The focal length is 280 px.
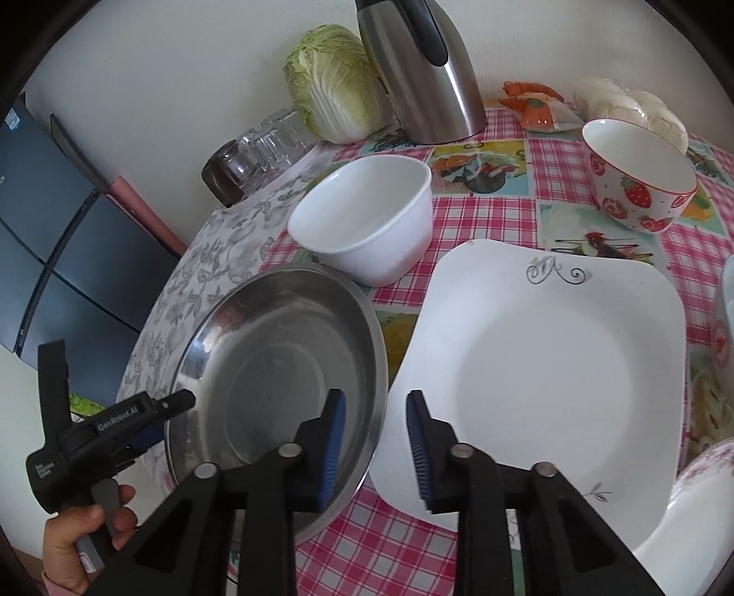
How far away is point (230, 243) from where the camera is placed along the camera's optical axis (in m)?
0.399

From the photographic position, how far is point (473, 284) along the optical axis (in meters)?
0.169

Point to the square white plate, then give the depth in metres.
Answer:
(551, 367), 0.136 metres

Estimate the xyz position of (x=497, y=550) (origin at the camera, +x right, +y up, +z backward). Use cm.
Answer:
(2.6, -4.8, -4.0)

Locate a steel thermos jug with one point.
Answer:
(422,68)

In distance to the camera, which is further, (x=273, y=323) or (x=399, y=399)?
(x=273, y=323)

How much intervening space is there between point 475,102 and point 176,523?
1.454 feet

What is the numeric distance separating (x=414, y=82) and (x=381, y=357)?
323 millimetres

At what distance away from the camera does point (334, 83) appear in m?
0.282

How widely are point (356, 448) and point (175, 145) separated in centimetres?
105.2

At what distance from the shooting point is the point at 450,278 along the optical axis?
0.172 metres

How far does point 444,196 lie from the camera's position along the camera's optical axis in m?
0.249

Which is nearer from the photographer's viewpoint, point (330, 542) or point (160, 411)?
point (330, 542)

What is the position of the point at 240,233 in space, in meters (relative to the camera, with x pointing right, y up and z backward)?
(-0.211, 0.145, -0.401)

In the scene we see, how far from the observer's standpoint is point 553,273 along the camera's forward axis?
0.496 ft

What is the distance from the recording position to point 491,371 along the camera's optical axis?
0.152m

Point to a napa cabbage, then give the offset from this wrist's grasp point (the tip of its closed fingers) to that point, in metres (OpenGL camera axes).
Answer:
(330, 82), offset (-0.059, 0.369, -0.150)

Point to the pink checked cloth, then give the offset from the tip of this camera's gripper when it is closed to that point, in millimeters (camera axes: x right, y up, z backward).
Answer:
(481, 192), offset (103, 160, -103)

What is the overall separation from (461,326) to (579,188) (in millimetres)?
191

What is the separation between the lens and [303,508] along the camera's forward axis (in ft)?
0.212

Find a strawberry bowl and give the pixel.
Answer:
[640,184]

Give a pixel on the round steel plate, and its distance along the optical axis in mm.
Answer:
(280, 367), 228 mm

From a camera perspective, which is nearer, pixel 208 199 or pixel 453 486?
pixel 453 486
